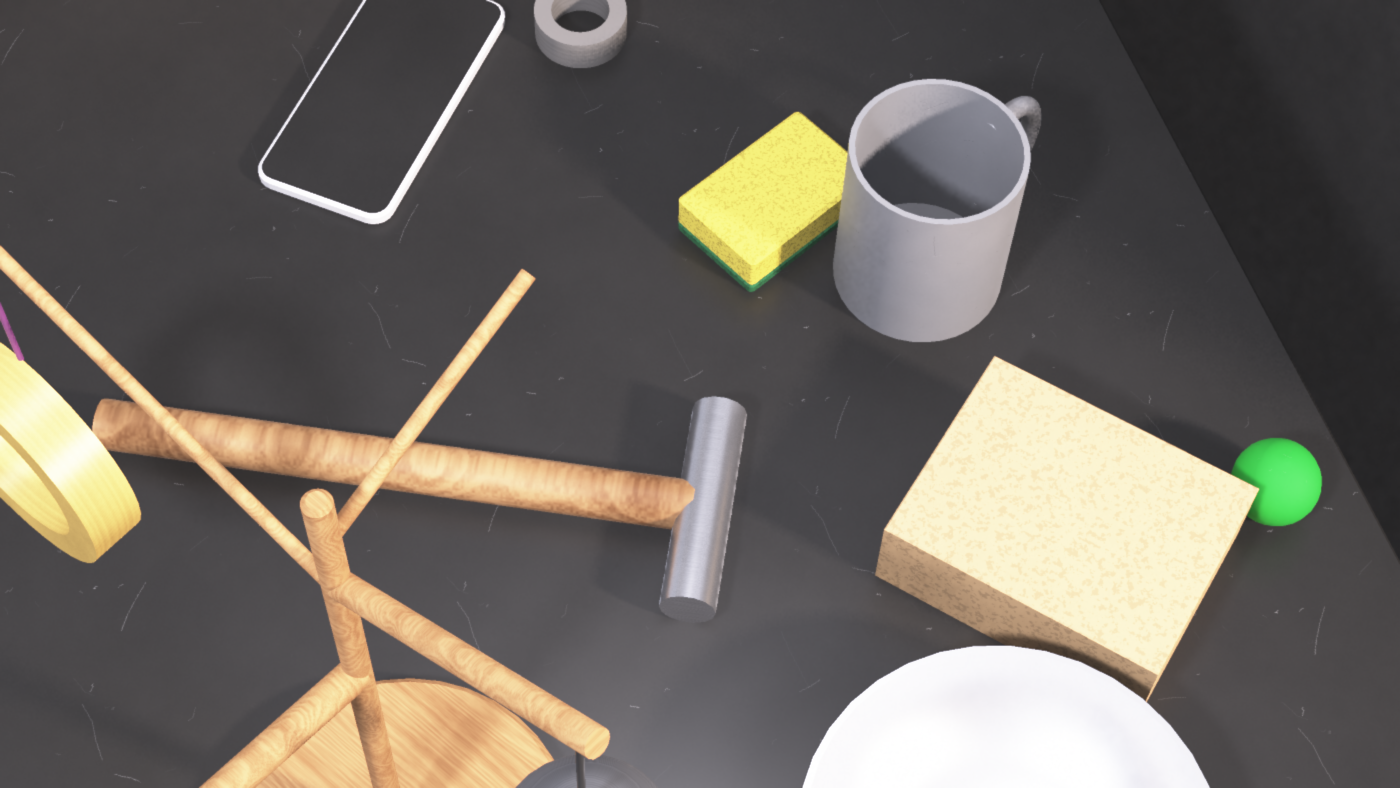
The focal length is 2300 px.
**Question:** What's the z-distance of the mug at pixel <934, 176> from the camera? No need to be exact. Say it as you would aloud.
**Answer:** one thousand one hundred ninety-five millimetres

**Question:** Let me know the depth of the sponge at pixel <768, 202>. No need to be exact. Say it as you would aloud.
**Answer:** one thousand one hundred eighty-six millimetres

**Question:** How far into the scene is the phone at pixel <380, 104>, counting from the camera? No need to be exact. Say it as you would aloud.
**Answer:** one thousand two hundred thirty-seven millimetres

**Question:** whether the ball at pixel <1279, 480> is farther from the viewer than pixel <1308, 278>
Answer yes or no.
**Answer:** no

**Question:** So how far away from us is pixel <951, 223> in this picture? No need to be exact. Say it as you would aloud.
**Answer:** one thousand eighty-eight millimetres

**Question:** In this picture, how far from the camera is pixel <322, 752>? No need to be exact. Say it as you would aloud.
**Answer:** one thousand thirty-seven millimetres

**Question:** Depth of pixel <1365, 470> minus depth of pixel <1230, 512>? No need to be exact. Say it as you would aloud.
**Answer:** five hundred nineteen millimetres

